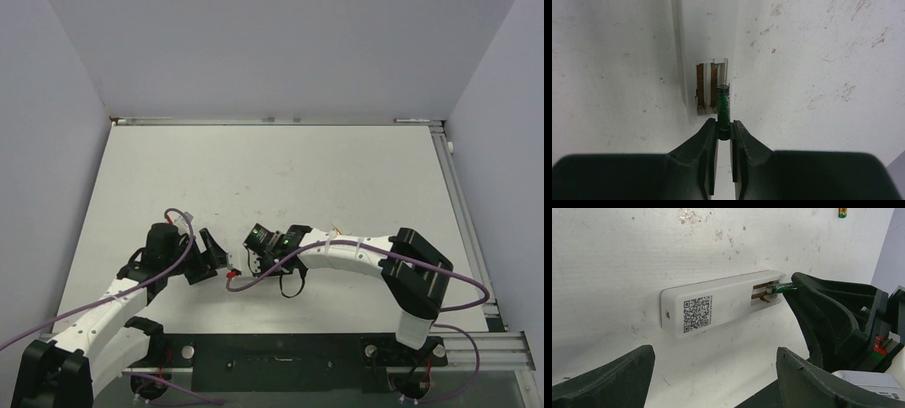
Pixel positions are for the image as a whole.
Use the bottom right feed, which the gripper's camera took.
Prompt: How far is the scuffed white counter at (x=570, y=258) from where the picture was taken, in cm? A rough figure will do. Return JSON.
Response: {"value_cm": 13}

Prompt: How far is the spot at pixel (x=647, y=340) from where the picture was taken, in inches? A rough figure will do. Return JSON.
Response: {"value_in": 7}

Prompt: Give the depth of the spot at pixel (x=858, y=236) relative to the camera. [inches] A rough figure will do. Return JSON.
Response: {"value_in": 19}

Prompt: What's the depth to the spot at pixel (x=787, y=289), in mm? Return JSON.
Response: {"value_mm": 247}

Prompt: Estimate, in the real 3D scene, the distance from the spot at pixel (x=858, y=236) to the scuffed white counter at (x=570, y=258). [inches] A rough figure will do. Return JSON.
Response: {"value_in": 19}

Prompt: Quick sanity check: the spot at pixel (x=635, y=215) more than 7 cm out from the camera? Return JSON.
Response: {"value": true}

